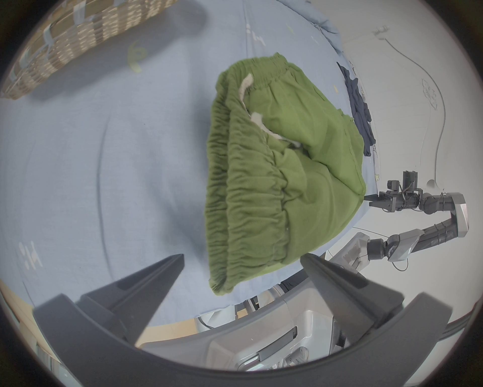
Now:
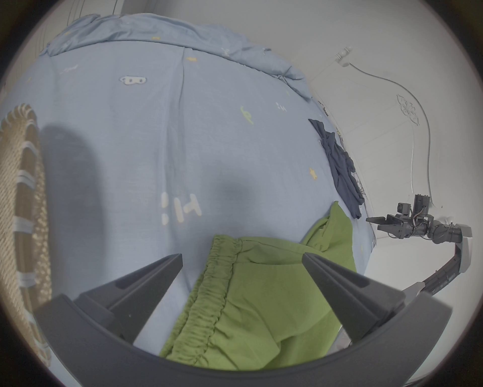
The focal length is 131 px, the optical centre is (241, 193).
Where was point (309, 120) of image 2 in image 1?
[338, 63]
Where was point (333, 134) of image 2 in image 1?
[356, 81]
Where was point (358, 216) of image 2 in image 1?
[368, 154]
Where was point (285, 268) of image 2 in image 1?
[318, 96]
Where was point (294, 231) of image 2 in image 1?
hidden
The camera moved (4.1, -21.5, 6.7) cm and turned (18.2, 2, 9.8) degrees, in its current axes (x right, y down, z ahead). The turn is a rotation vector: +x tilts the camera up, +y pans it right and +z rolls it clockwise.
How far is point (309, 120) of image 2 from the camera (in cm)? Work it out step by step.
Match in image 1: (338, 63)
Lens distortion: too large to triangulate
Depth ≈ 48.4 cm
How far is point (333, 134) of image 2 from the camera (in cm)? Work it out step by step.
Match in image 1: (356, 81)
Lens distortion: too large to triangulate
Depth ≈ 45.9 cm
